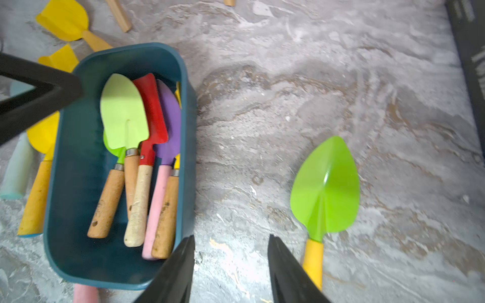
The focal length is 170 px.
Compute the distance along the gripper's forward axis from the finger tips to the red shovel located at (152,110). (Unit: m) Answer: roughly 0.169 m
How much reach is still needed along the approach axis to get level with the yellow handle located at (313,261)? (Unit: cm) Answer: roughly 4.9 cm
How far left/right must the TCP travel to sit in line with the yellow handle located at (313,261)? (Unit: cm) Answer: 8.5 cm to the right
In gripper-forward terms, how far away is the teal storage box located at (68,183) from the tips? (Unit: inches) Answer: roughly 4.1 in
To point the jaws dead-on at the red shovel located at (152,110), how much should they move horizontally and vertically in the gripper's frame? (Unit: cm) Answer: 11.2 cm to the left; 2.8 cm up
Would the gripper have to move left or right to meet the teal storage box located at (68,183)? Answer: left
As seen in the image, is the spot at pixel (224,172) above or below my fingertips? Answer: above
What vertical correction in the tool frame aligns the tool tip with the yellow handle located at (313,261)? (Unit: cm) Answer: 9.2 cm down
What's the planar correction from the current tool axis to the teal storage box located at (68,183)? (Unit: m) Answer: 0.203 m to the left; 0.040 m down
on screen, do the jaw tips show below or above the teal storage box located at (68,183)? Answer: below
